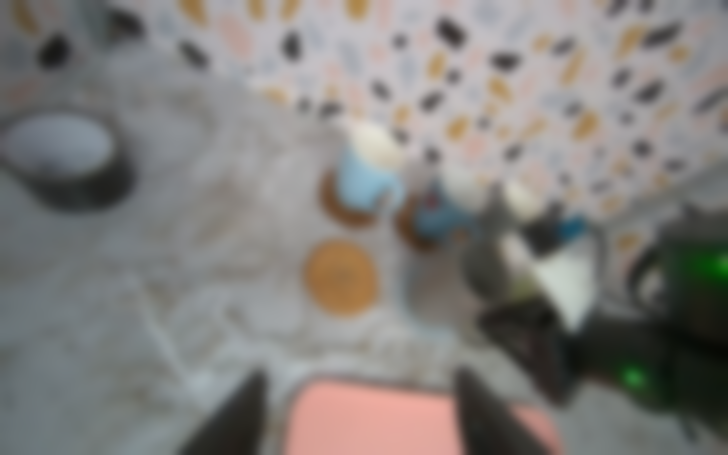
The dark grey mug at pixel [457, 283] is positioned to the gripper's right.
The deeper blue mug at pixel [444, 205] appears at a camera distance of 364 millimetres.
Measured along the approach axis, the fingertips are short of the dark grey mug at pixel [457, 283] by 169 millimetres.
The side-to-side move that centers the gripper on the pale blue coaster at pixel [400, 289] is 64 millimetres to the right.
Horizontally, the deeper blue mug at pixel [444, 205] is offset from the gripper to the right.
